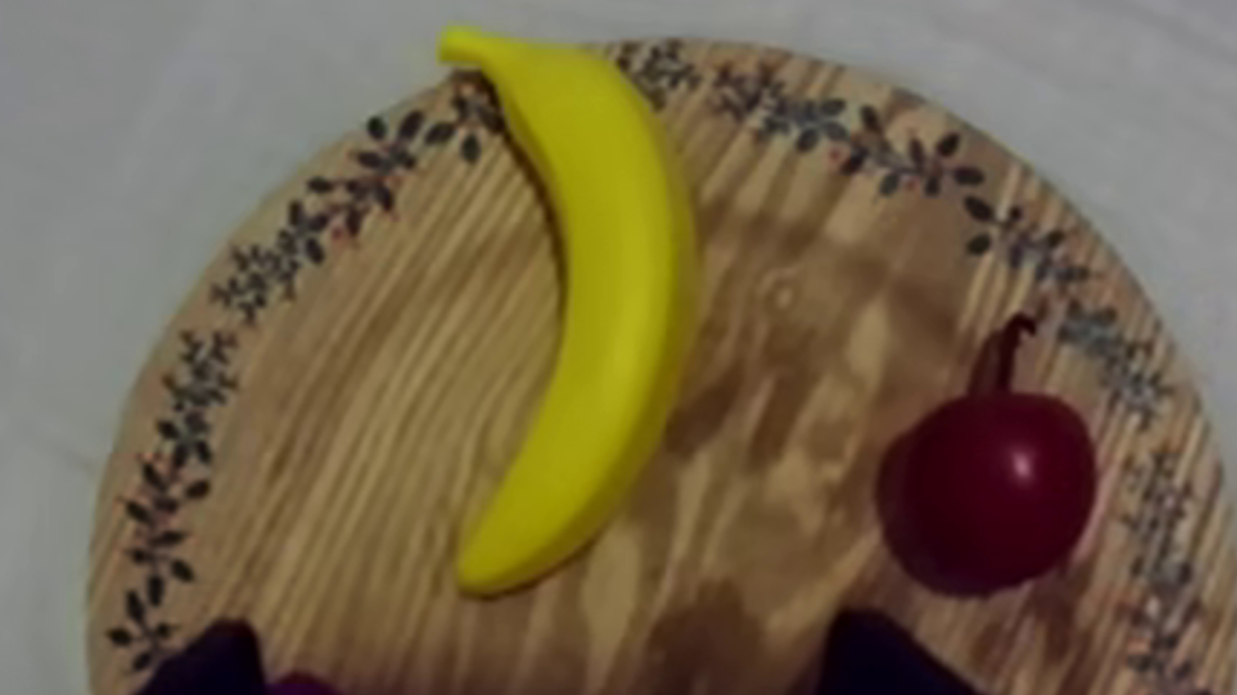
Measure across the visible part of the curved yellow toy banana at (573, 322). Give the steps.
Actual span ≈ 13.7 cm
Endpoints: (564, 46), (581, 545)
Apparent span = √((581 − 564)² + (545 − 46)²) = 499 px
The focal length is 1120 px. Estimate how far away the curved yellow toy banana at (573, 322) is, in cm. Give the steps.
Depth = focal length × actual span ÷ apparent span = 1120 × 13.7 ÷ 499 = 30.7 cm
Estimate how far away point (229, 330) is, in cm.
32.2
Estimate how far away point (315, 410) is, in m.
0.319
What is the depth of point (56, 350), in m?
0.345
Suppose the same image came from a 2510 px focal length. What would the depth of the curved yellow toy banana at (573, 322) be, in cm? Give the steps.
Depth = focal length × actual span ÷ apparent span = 2510 × 13.7 ÷ 499 = 68.9 cm
